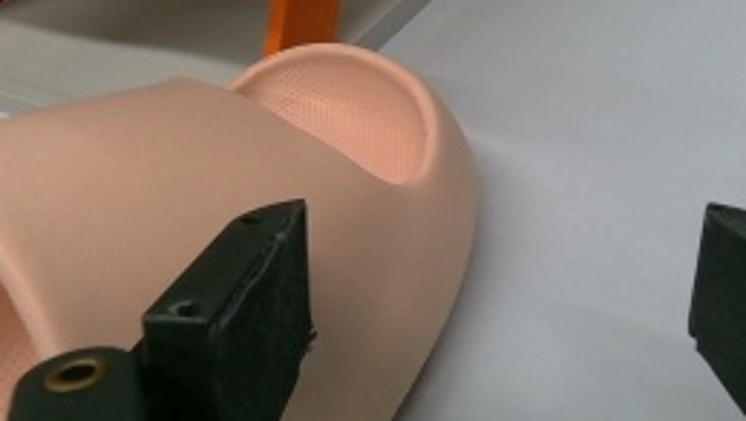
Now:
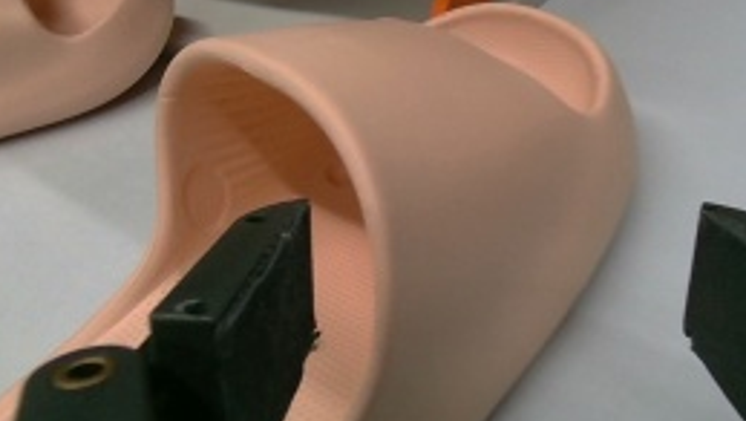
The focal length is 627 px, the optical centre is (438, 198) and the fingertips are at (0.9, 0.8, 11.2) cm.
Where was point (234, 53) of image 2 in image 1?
out of view
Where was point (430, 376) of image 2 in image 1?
out of view
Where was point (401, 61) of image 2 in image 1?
[151, 159]
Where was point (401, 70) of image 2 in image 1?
[147, 173]
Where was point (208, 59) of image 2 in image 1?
out of view
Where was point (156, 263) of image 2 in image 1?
out of view
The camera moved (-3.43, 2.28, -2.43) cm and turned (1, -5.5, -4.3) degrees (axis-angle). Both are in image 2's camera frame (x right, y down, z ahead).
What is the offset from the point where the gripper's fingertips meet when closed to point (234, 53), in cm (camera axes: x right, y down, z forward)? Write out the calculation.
Match in image 1: out of view, so can't triangulate
Depth by eye ≈ 13.6 cm
Right of the camera = (x - centre x) × depth / focal length = (234 - 438) × 13.6 / 627 = -4.4 cm
Down from the camera = (y - centre y) × depth / focal length = (53 - 198) × 13.6 / 627 = -3.1 cm
From the fingertips = (right, down, depth) - fingertips = (-4.4, -3.1, 13.6) - (0.9, 0.8, 11.2) = (-5.3, -3.9, 2.4) cm
Between the fingers? no
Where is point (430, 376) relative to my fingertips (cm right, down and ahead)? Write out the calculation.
Match in image 1: out of view, so can't triangulate
Depth by eye ≈ 12.7 cm
Right of the camera = (x - centre x) × depth / focal length = (430 - 438) × 12.7 / 627 = -0.2 cm
Down from the camera = (y - centre y) × depth / focal length = (376 - 198) × 12.7 / 627 = 3.6 cm
From the fingertips = (right, down, depth) - fingertips = (-0.2, 3.6, 12.7) - (0.9, 0.8, 11.2) = (-1.1, 2.8, 1.5) cm
Between the fingers? no
